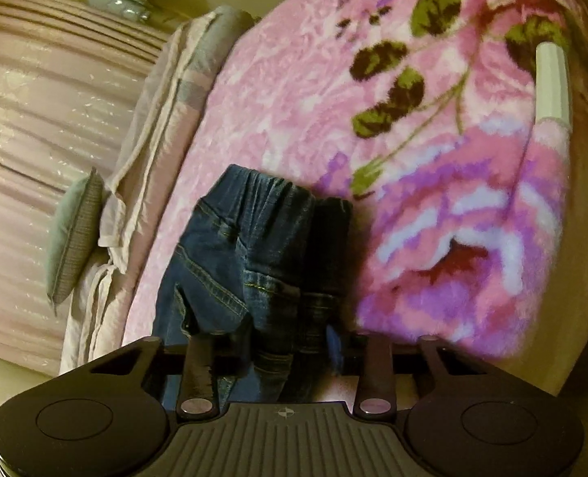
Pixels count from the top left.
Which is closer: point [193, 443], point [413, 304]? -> point [193, 443]
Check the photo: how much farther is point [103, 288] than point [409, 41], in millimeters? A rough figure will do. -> ~508 millimetres
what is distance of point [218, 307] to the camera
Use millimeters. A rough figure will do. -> ~196 millimetres
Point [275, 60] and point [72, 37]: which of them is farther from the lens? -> point [72, 37]
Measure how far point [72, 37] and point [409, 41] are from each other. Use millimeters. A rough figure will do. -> ~1973 millimetres
